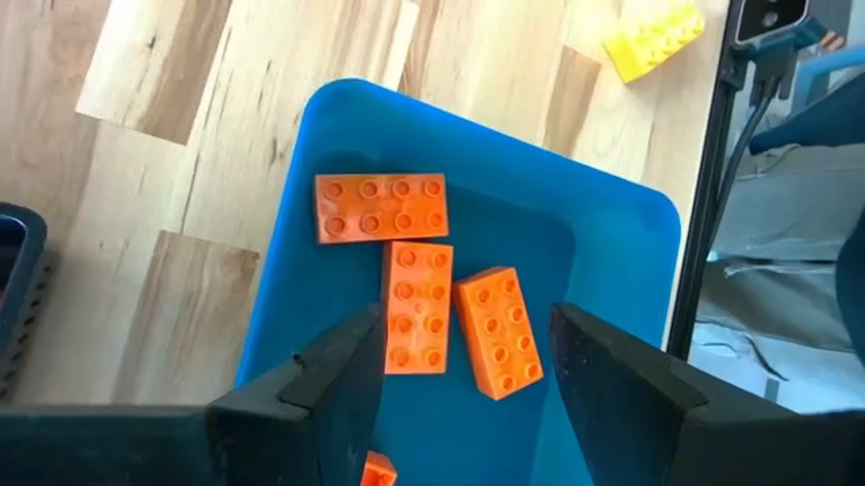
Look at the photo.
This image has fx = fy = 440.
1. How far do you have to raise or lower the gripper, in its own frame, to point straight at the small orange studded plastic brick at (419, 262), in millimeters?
The up/down move of the end effector in its own frame that lines it up with the small orange studded plastic brick at (419, 262) is 25mm down.
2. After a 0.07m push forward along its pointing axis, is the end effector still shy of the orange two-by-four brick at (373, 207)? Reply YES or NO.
YES
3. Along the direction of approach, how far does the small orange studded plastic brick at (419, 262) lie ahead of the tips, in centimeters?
The approach-axis offset between the TCP and the small orange studded plastic brick at (419, 262) is 10.4cm.
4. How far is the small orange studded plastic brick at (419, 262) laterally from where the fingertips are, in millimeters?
The lateral offset of the small orange studded plastic brick at (419, 262) from the gripper fingertips is 18mm left.
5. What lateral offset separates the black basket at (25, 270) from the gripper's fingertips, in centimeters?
The side-to-side move that centers the gripper on the black basket at (25, 270) is 13.9cm left.
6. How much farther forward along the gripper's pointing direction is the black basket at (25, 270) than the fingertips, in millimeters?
Projected onto the approach axis, the distance from the fingertips to the black basket at (25, 270) comes to 29mm.
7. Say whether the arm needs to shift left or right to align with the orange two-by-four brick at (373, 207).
The orange two-by-four brick at (373, 207) is positioned to the gripper's left.
